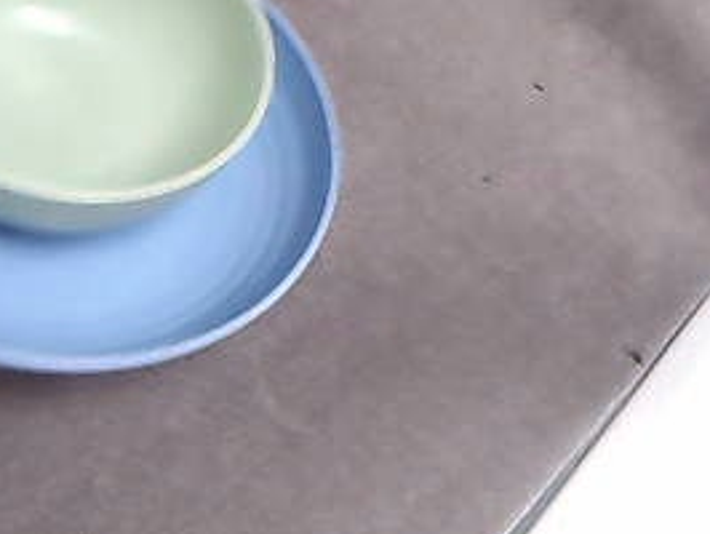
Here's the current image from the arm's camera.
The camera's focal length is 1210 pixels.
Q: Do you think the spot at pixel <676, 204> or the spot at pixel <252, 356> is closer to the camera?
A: Out of the spot at pixel <676, 204> and the spot at pixel <252, 356>, closest to the camera is the spot at pixel <252, 356>.
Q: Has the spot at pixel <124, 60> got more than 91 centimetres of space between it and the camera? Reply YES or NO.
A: NO
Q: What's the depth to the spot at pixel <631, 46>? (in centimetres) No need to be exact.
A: The distance from the camera to the spot at pixel <631, 46> is 66 centimetres.
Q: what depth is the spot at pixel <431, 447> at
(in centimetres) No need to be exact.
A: The distance from the camera to the spot at pixel <431, 447> is 46 centimetres.
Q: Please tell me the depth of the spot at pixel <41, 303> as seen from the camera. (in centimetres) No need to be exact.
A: The distance from the camera to the spot at pixel <41, 303> is 43 centimetres.
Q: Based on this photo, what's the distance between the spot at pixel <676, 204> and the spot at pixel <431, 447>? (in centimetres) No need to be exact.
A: Measured point to point, the spot at pixel <676, 204> and the spot at pixel <431, 447> are 21 centimetres apart.
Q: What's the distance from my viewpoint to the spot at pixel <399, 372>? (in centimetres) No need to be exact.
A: The spot at pixel <399, 372> has a depth from the camera of 48 centimetres.
